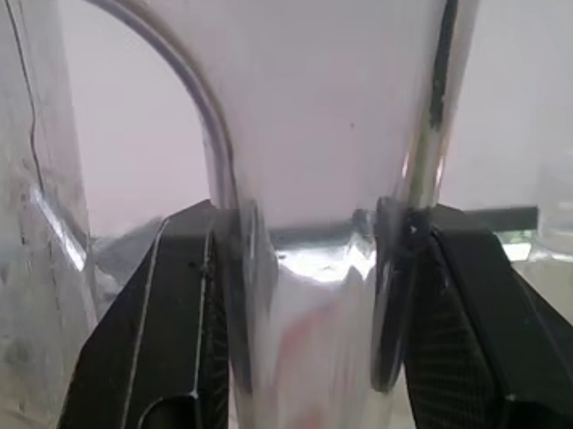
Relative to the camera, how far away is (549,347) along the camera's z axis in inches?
2.66

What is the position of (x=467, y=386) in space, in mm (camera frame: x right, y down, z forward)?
(18, 17, 68)

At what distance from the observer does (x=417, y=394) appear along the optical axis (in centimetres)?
8.1

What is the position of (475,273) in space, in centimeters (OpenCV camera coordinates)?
(2.1, 0.7, 7.3)

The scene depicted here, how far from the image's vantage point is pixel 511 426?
0.064m

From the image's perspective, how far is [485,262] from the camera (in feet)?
0.245

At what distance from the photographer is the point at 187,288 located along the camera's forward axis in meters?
0.070

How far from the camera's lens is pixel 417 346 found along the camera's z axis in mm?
79

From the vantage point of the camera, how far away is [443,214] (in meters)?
0.079

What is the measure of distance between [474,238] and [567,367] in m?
0.017

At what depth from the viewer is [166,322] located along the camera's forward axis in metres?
0.067

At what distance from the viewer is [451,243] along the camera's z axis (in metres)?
0.076

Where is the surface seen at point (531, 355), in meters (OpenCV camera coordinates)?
(0.024, 0.014, 0.067)
